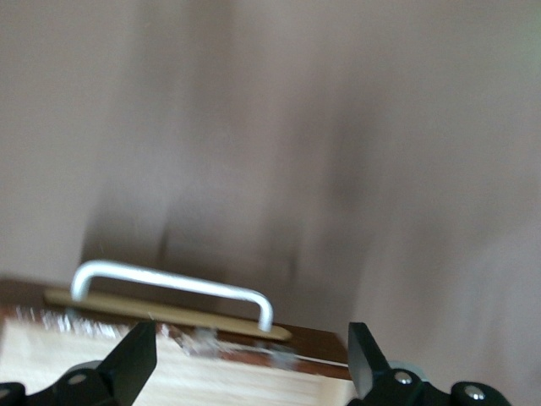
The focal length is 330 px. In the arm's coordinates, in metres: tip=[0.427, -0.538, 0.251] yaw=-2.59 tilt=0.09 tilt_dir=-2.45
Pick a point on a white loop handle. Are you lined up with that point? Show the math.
White loop handle: at (112, 270)
Spot straight below the gripper: (248, 239)
Offset right in the picture ≈ -0.142 m
Offset up in the picture ≈ -0.013 m
Picture right, in the arm's axes = (cos(yaw), sin(yaw)) = (cos(-2.59), sin(-2.59)) = (-0.852, -0.524)
Picture up, in the arm's axes = (-sin(yaw), cos(yaw)) = (0.524, -0.852)
Move = offset right × picture right + offset up × picture up = -0.142 × (-0.852, -0.524) + (-0.013) × (0.524, -0.852) = (0.114, 0.085) m
New position = tip + move = (0.427, -0.538) + (0.114, 0.085) = (0.541, -0.453) m
Distance to move = √(0.114² + 0.085²) = 0.142 m
Lined up (within 0.02 m)? 0.142 ≥ 0.02, so no
